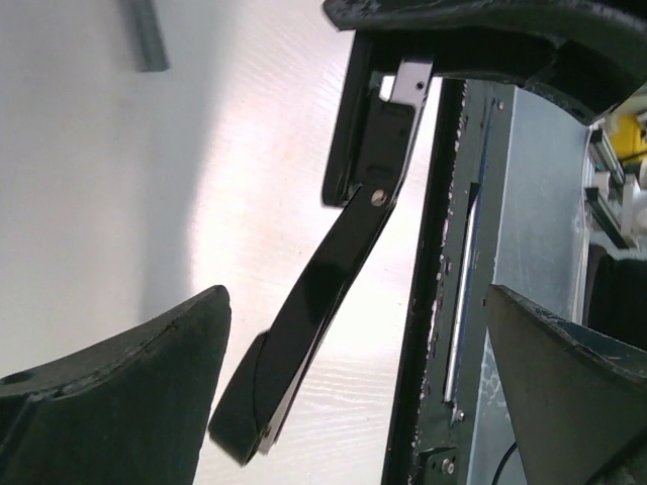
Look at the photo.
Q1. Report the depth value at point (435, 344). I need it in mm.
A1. 407

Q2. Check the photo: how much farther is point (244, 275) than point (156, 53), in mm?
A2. 39

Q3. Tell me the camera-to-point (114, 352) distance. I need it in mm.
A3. 93

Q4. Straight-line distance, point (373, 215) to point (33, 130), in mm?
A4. 140

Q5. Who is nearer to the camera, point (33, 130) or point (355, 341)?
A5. point (33, 130)

